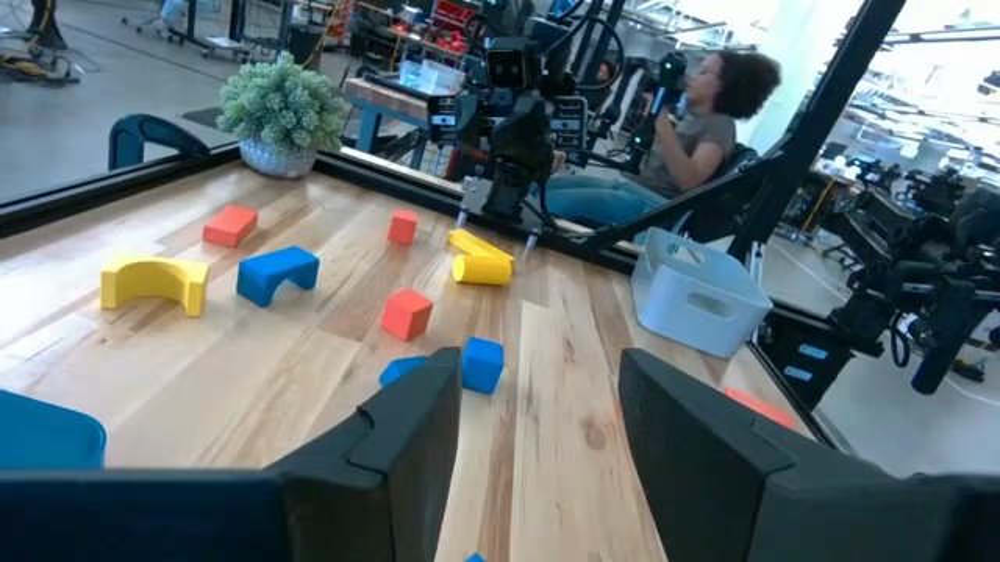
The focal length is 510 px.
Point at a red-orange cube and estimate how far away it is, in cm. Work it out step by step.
Location: (408, 305)
Edge pixels: (400, 337), (413, 290)
Size in pixels = sqrt((413 - 400)**2 + (337 - 290)**2) = 49 px
Real size ~ 4.1 cm
Depth = focal length * real size / size in pixels = 510 * 4.1 / 49 = 42.7 cm
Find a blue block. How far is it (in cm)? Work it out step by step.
Location: (289, 264)
Edge pixels: (236, 287), (317, 266)
Size in pixels = sqrt((317 - 236)**2 + (287 - 266)**2) = 84 px
Real size ~ 6.6 cm
Depth = focal length * real size / size in pixels = 510 * 6.6 / 84 = 40.1 cm
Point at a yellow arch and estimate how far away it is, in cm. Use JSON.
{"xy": [136, 275], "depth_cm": 35.8}
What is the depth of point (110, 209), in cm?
46.3
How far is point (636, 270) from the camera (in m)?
0.723
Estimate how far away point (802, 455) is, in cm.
6.4
